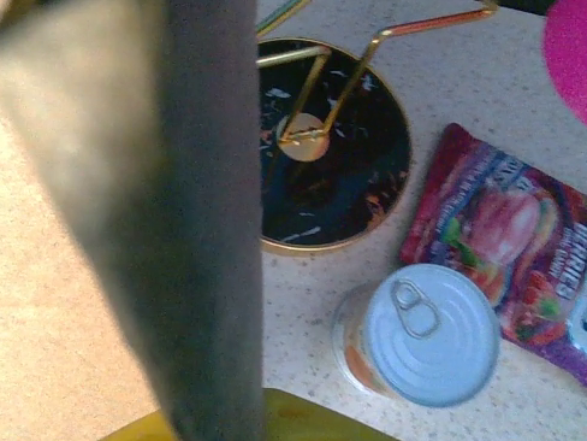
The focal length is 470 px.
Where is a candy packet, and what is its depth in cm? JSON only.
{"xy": [535, 242], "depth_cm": 30.1}
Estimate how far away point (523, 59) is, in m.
0.38
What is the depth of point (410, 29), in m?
0.37
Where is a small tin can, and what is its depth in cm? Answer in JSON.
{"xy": [415, 336], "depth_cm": 24.7}
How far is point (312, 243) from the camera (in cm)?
29.6
